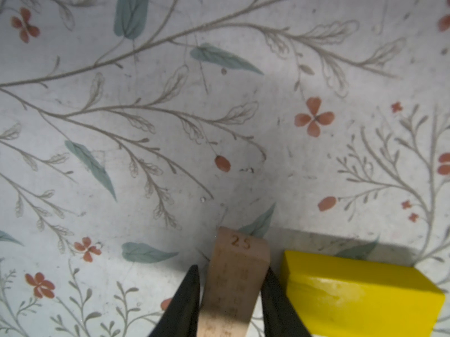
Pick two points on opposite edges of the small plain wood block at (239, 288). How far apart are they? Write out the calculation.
Actual span ~ 2.4 cm
Edge pixels: (206, 280), (258, 294)
Span in the image = sqrt((258 - 206)**2 + (294 - 280)**2) = 54 px
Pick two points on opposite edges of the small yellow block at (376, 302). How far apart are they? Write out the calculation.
Actual span ~ 6.0 cm
Edge pixels: (285, 290), (439, 311)
Span in the image = sqrt((439 - 285)**2 + (311 - 290)**2) = 155 px
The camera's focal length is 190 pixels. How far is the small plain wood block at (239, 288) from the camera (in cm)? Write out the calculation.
Distance = focal length * actual span / span in the image = 190 * 2.4 / 54 = 8.4 cm
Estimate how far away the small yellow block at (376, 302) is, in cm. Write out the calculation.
Distance = focal length * actual span / span in the image = 190 * 6.0 / 155 = 7.4 cm
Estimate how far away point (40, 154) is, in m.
0.093
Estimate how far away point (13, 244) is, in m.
0.109
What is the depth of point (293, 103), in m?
0.075
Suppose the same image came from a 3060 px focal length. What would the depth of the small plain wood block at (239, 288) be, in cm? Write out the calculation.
Distance = focal length * actual span / span in the image = 3060 * 2.4 / 54 = 136.0 cm
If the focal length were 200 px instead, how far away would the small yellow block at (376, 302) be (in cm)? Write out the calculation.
Distance = focal length * actual span / span in the image = 200 * 6.0 / 155 = 7.7 cm
